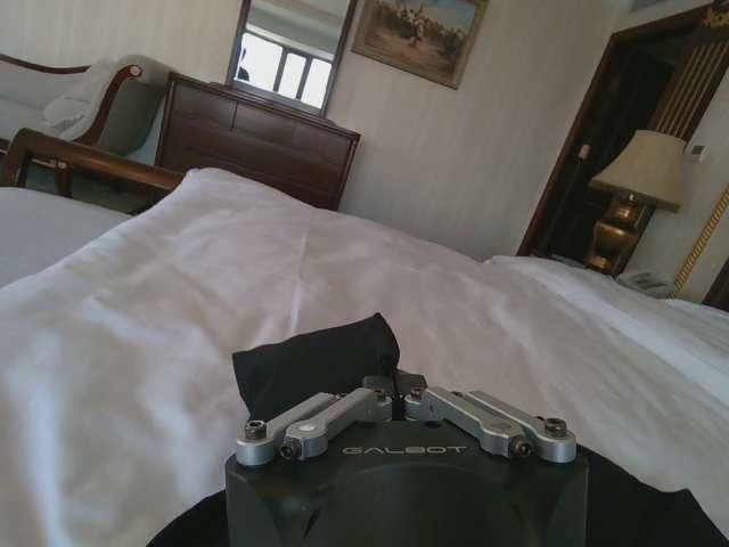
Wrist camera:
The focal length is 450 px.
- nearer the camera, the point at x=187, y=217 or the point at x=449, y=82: the point at x=187, y=217
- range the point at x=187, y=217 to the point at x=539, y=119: 11 feet
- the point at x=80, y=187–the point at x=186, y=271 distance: 9 feet
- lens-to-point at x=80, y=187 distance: 9 feet
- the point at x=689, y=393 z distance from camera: 3 feet
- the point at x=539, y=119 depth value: 11 feet
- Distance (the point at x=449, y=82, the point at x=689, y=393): 10 feet
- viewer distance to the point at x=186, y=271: 2 feet
